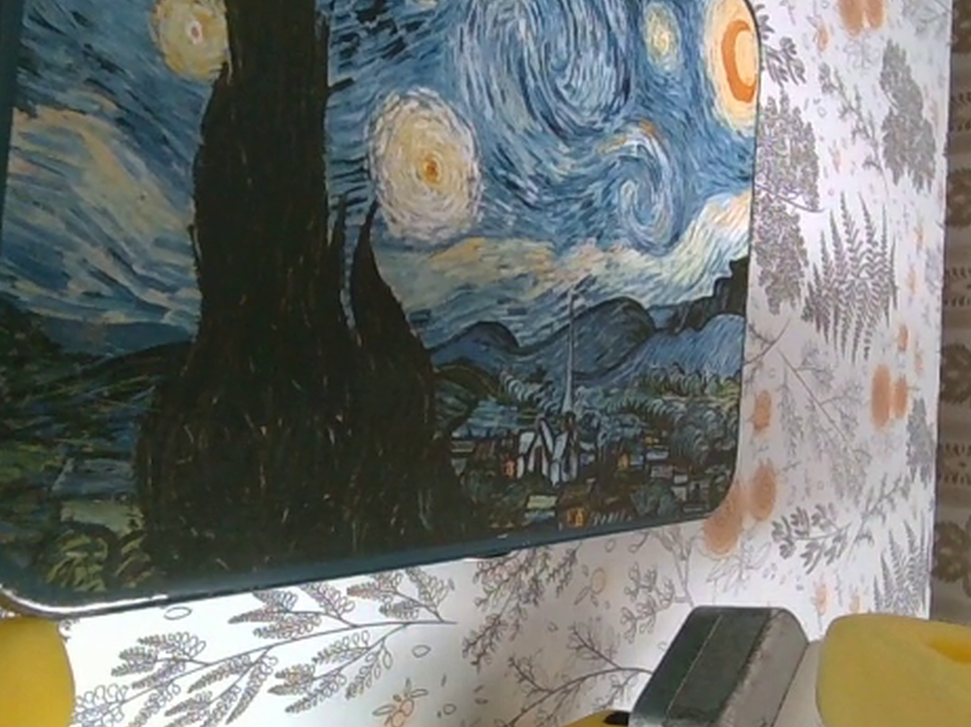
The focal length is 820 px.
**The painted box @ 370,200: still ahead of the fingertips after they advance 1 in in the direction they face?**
Yes

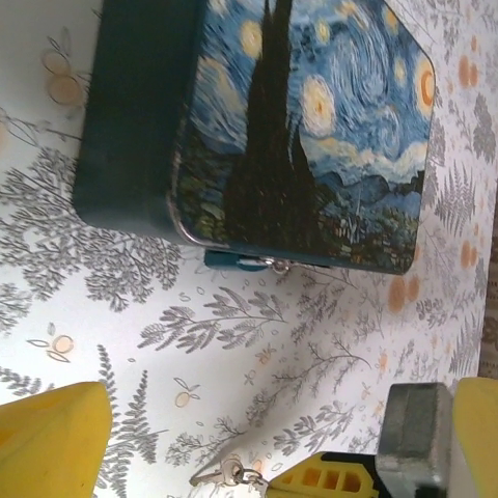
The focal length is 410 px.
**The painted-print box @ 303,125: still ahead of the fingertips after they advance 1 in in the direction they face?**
Yes

